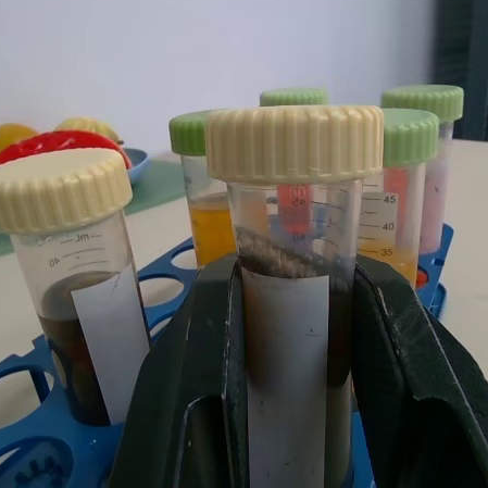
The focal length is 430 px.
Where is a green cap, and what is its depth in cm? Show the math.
Location: (442, 101)
Edge pixels: (382, 103), (462, 103)
Span in the image = 462 − 382 = 80 px
Physical span ≈ 3.1 cm
Distance from the camera = focal length × physical span ÷ span in the image = 430 × 3.1 ÷ 80 = 16.7 cm
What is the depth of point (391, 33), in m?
0.944
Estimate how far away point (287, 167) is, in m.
0.072
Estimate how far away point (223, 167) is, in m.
0.077
